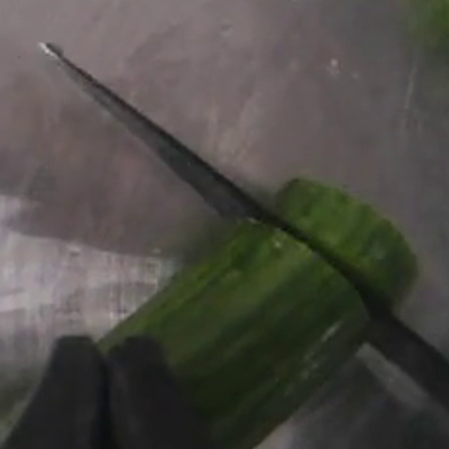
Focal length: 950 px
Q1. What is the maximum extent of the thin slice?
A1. Approximately 2.2 centimeters

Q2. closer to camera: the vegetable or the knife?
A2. The vegetable

